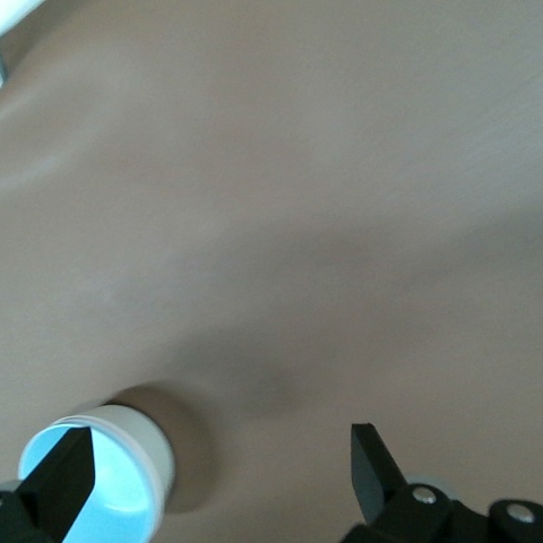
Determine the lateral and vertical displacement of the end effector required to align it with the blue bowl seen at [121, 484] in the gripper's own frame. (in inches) Aligning the claw with the blue bowl seen at [121, 484] in the tool frame takes 4 inches to the left and 5 inches down.
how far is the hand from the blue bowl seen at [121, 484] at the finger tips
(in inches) About 9 inches from the blue bowl seen at [121, 484].
